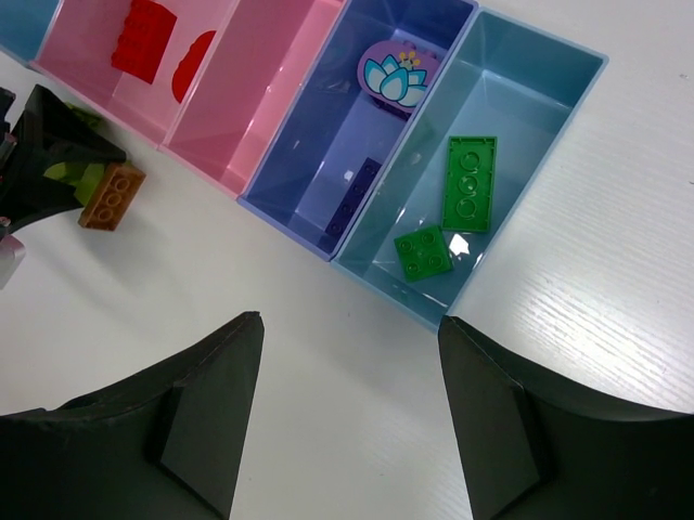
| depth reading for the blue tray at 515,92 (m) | 0.288 |
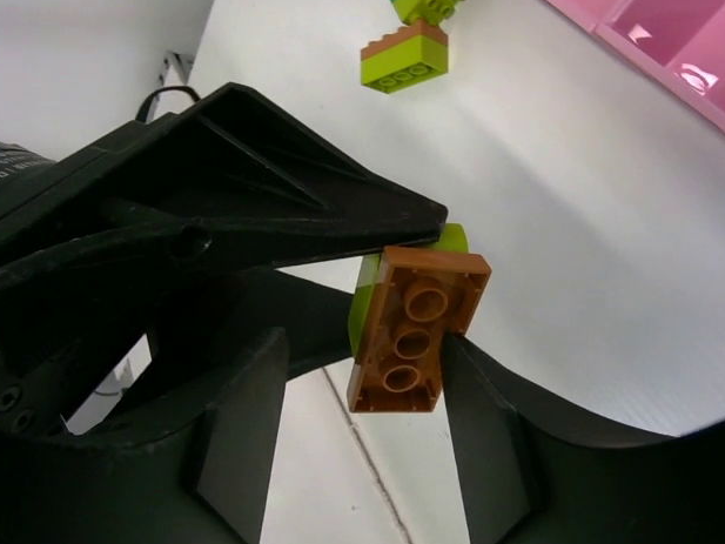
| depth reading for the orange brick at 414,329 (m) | 0.146 |
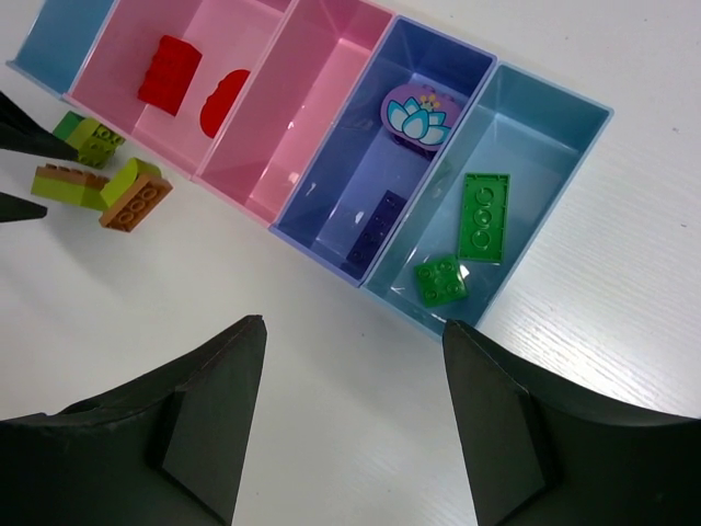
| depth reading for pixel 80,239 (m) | 0.427 |
